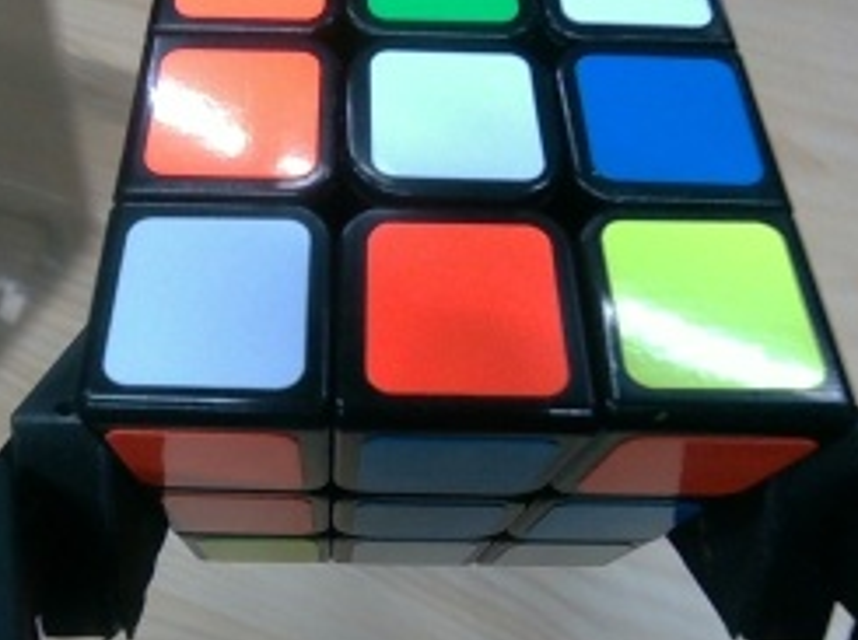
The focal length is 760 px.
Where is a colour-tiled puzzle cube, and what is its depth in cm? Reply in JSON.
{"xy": [460, 347], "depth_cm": 6.2}
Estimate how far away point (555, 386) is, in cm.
6.0
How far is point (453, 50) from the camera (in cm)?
7.6
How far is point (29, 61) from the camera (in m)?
0.235
